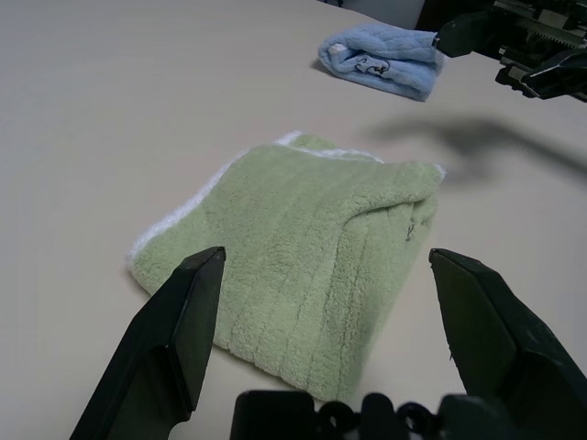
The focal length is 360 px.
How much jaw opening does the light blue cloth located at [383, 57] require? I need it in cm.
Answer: approximately 7.6cm
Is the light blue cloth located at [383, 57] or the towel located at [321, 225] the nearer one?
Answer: the towel
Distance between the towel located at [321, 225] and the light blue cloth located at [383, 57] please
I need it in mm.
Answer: approximately 349mm
